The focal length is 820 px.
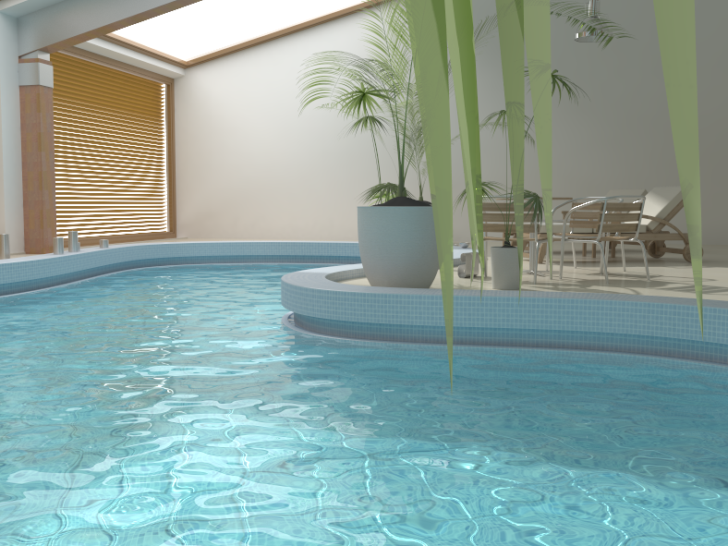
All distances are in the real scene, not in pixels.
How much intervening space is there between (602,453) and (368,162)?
467 inches

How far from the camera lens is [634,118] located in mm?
13556

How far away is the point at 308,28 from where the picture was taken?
14645 millimetres

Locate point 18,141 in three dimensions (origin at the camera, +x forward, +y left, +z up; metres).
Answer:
(10.52, 4.51, 1.71)

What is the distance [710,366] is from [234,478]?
10.3 feet

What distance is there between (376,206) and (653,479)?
3.43 metres

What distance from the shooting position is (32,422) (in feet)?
11.2

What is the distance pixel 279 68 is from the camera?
14.8 meters

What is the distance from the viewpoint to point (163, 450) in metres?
3.06

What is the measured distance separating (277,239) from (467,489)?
12561 mm

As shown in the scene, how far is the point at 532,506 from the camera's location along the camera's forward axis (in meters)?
2.53

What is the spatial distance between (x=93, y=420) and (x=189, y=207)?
40.5ft

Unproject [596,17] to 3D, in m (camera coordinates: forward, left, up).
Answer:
(11.31, -3.17, 3.50)

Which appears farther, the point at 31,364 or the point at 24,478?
the point at 31,364

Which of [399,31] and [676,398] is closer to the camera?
[676,398]

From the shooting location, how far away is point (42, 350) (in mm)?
5099

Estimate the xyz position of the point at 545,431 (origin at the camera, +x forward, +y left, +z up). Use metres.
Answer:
(3.36, -0.74, -0.65)

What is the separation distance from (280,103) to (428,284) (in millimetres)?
9593

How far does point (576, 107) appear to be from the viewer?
1375cm

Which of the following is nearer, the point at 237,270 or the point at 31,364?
the point at 31,364

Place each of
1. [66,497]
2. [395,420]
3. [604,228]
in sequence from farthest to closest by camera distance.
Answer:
[604,228] → [395,420] → [66,497]

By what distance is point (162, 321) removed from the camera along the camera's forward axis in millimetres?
6411

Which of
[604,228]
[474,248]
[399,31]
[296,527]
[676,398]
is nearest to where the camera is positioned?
[474,248]
